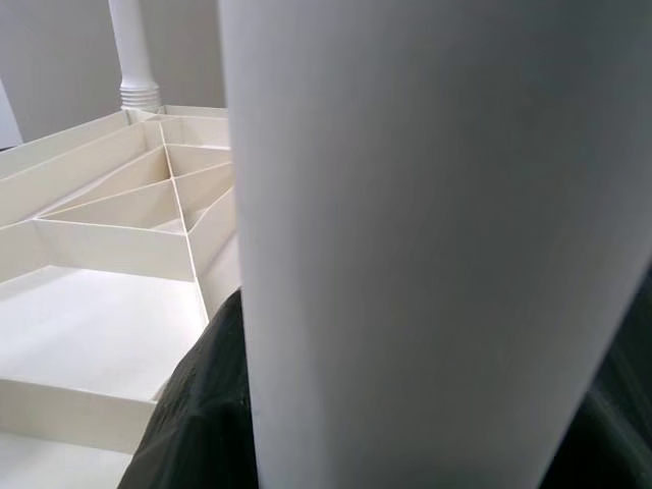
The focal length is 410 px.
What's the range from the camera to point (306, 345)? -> approximately 57 millimeters
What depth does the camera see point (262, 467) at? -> approximately 62 millimeters
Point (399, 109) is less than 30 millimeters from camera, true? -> no
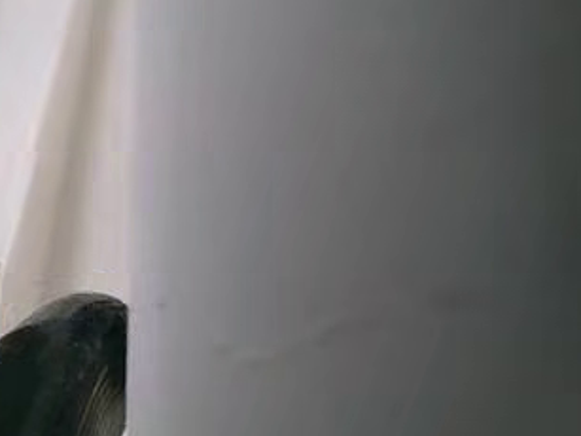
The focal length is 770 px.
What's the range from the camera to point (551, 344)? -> approximately 69 millimeters
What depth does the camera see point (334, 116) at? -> approximately 75 millimeters
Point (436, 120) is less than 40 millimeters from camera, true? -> no
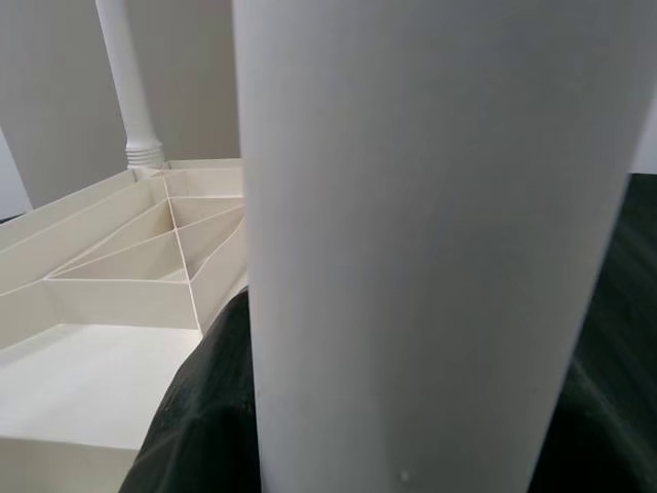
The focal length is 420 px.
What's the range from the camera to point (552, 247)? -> approximately 52 millimeters
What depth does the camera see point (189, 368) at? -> approximately 66 millimeters
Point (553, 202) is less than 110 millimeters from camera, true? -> yes
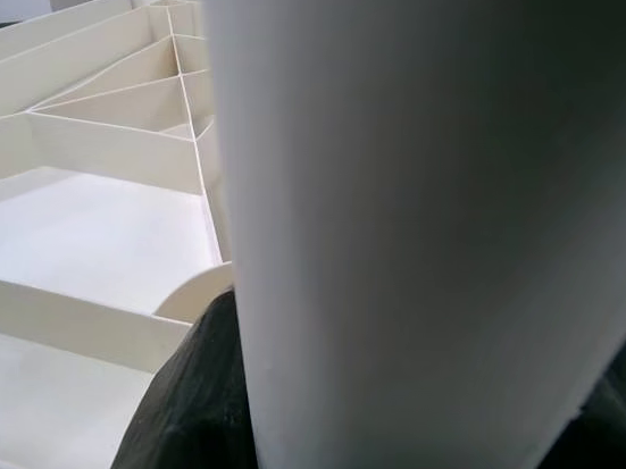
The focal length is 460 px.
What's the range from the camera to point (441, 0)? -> approximately 41 millimeters
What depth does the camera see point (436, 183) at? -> approximately 47 millimeters
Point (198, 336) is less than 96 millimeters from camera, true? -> yes
